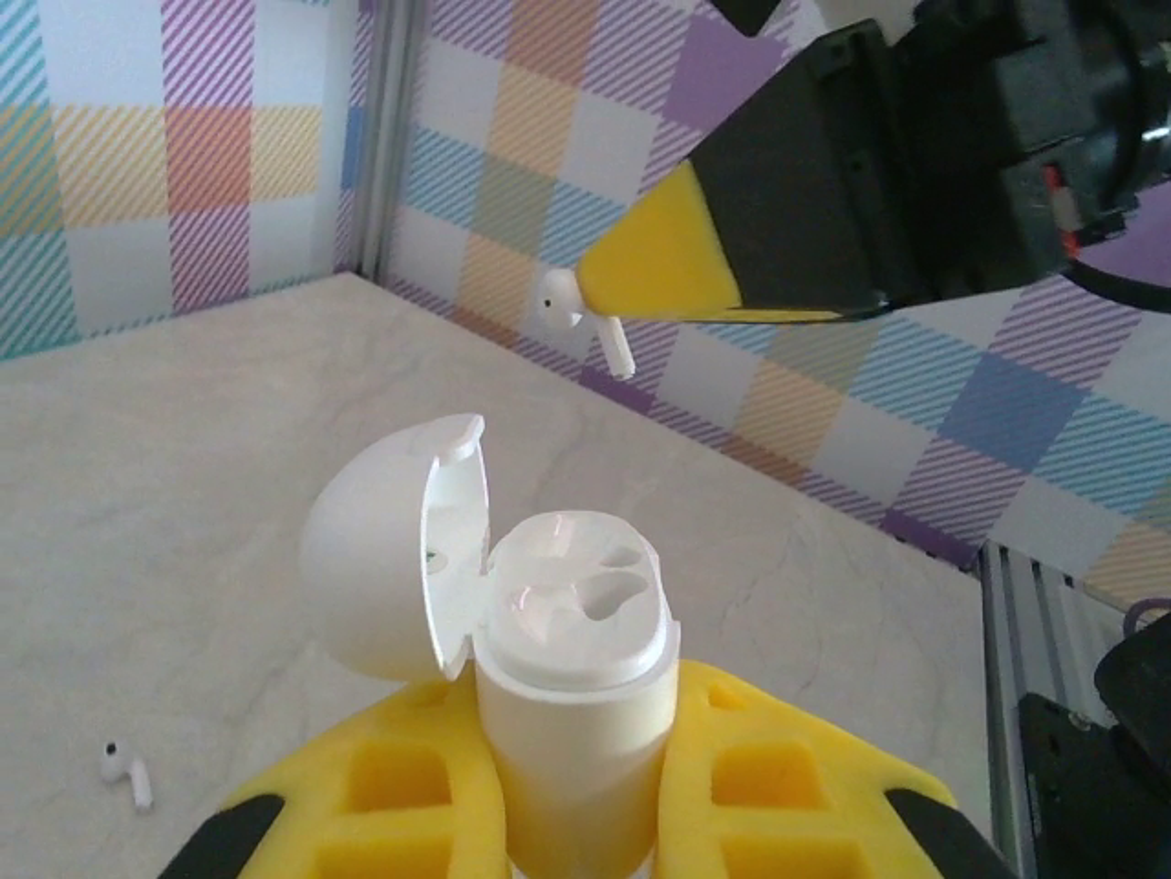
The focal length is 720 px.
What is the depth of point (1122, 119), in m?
0.165
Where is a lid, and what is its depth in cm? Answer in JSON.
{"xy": [396, 531], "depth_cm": 6.5}
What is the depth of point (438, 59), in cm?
74.2
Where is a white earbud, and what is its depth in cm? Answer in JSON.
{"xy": [119, 764], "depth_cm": 30.2}
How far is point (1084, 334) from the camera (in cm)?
58.9
